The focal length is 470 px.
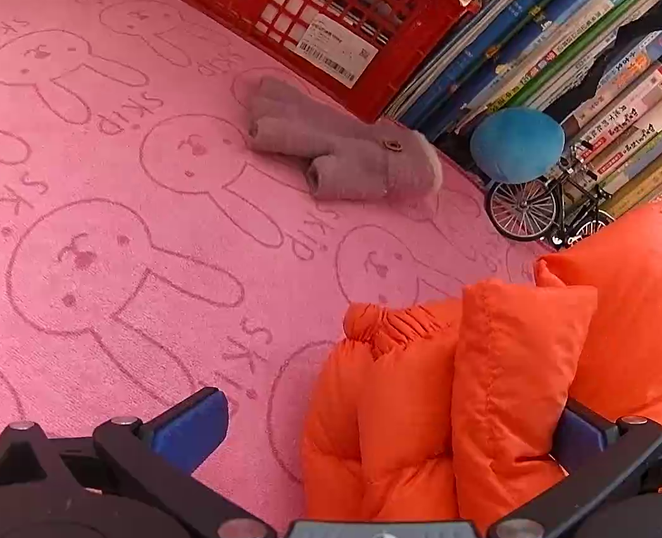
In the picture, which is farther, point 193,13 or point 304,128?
point 193,13

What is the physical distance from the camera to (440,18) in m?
0.307

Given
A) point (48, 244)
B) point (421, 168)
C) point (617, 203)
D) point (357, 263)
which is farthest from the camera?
point (617, 203)

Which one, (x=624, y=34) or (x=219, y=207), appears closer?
(x=219, y=207)

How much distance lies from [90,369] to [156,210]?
0.090 metres

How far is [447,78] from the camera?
36.1 centimetres

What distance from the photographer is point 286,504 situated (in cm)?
17.6

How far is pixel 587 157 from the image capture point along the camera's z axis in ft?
1.310

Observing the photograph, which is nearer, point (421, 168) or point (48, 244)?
point (48, 244)

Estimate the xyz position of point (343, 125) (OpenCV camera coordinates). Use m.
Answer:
(0.008, -0.100, 0.320)

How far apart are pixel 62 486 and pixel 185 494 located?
0.023 m

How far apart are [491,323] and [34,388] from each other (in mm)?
162

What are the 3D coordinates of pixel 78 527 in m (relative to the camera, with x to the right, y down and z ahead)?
(-0.039, 0.038, 0.056)

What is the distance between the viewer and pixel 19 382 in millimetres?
147

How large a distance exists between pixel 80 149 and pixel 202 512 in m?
0.213

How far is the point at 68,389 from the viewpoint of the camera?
0.157 metres

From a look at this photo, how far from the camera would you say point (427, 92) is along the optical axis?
37.7cm

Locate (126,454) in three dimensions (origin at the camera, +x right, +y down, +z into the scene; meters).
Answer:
(-0.040, 0.035, 0.081)

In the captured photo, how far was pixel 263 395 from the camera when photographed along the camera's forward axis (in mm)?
200

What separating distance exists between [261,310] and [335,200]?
0.105 metres

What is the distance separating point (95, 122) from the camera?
232 mm

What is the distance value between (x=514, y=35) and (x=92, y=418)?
1.235ft

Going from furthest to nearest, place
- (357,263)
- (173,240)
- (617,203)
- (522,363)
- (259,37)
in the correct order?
(617,203) → (259,37) → (357,263) → (173,240) → (522,363)
